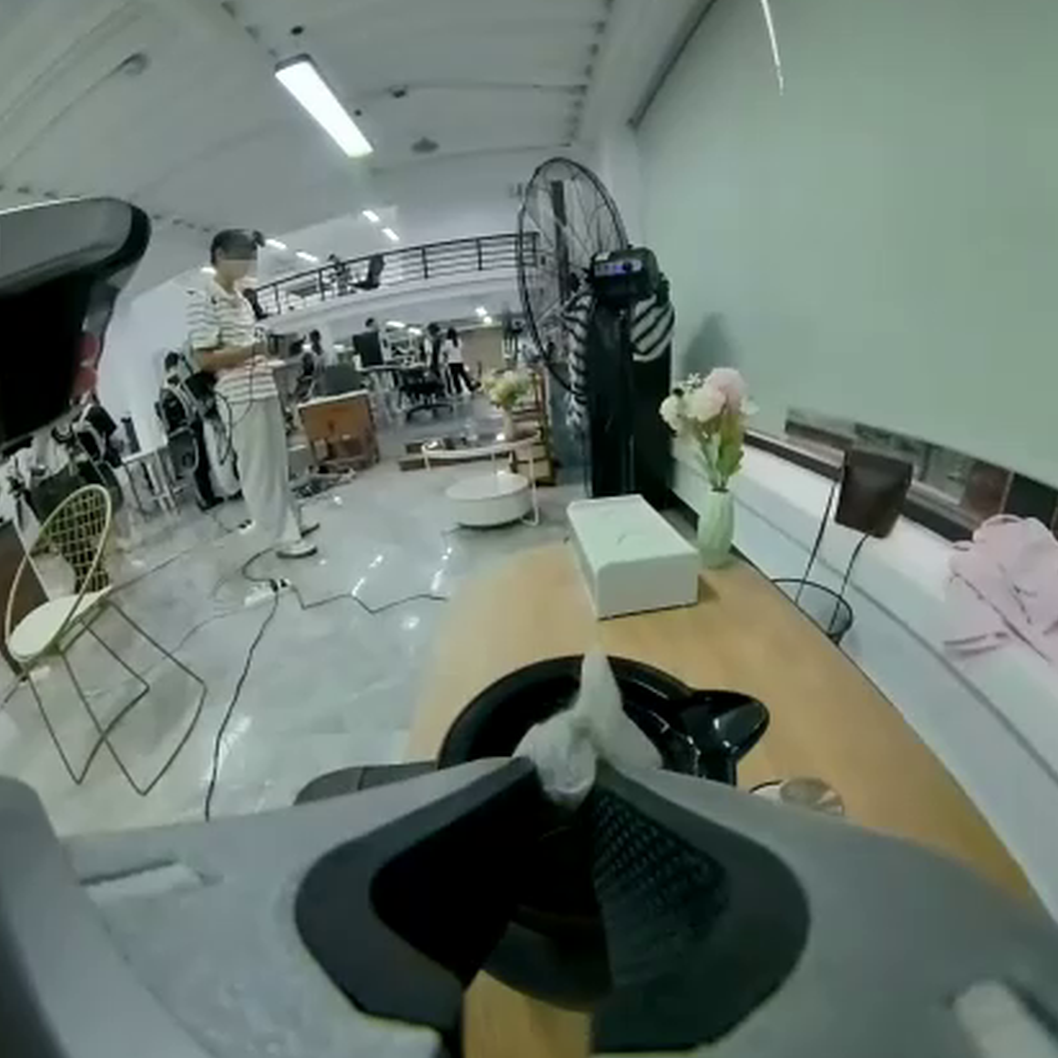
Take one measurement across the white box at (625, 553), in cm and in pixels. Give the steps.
Actual size ≈ 15.1 cm
Edges: (579, 561), (688, 544)
Size in the image = √((688 − 579)² + (561 − 544)²) = 110 px
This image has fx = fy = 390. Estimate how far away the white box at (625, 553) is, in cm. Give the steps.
Depth = focal length × actual size / size in the image = 390 × 15.1 / 110 = 53.5 cm
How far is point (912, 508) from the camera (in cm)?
89.0
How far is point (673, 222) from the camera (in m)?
1.77
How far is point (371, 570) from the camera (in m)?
1.77
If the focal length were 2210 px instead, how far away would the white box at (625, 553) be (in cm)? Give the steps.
Depth = focal length × actual size / size in the image = 2210 × 15.1 / 110 = 303.4 cm
